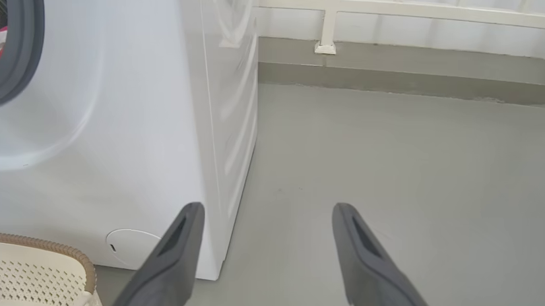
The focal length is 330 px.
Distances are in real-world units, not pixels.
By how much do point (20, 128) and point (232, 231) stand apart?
35.9 centimetres

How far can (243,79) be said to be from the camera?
0.56m

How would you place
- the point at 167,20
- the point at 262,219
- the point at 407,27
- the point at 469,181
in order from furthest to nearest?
the point at 407,27 > the point at 469,181 > the point at 262,219 > the point at 167,20

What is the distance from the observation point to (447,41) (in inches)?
47.51

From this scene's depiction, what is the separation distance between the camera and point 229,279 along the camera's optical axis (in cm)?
50.4

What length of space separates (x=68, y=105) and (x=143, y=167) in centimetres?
9.7

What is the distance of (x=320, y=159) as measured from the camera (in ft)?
2.56

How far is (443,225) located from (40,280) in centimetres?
68.8

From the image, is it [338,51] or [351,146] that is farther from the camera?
[338,51]

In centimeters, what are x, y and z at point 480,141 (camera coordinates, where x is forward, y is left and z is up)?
(86.8, -54.3, 3.0)

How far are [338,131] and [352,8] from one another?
445 mm

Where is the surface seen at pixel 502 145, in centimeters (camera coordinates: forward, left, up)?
(85.6, -59.3, 1.9)

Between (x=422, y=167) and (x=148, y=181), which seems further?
(x=422, y=167)

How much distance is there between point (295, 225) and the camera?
1.992ft

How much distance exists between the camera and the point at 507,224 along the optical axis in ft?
2.08

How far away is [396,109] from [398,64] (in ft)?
0.60

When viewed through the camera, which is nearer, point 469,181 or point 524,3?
point 469,181

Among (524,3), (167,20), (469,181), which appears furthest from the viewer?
(524,3)

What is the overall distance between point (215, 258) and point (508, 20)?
1.13 m

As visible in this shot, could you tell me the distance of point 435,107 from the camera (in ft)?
3.31

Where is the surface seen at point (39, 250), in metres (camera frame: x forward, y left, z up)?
(0.391, 0.301, -0.125)

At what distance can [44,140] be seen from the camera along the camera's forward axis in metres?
0.36

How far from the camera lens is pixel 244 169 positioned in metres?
0.66
